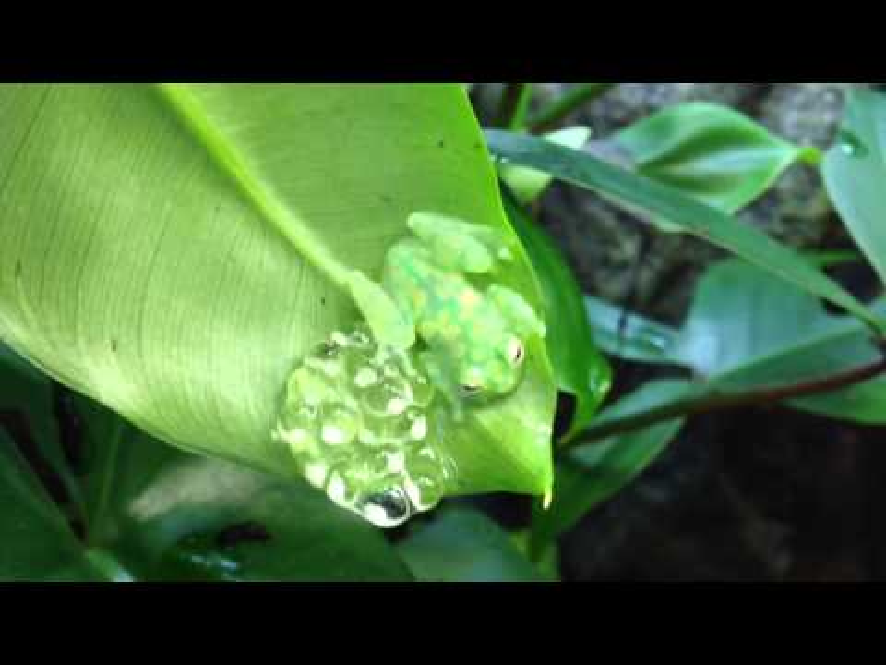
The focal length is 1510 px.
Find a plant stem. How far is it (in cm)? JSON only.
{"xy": [567, 106], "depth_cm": 30.4}
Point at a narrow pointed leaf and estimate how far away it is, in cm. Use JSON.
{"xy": [563, 322], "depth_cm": 21.4}
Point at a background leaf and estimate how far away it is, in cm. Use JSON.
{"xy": [218, 516], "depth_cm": 21.2}
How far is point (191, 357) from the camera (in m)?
0.174
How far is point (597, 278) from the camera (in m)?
0.388
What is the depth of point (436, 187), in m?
0.173
